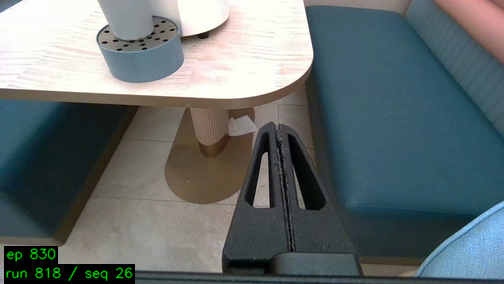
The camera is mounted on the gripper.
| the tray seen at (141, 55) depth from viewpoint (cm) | 36 |
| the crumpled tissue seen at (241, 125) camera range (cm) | 126 |
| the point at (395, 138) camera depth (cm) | 67 |
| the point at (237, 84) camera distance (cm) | 38 |
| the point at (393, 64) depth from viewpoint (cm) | 92 |
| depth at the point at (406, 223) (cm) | 62 |
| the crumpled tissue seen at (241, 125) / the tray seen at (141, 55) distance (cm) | 90 |
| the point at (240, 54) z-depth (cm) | 44 |
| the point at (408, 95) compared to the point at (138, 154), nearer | point at (408, 95) |
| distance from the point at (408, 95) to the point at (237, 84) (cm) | 66 |
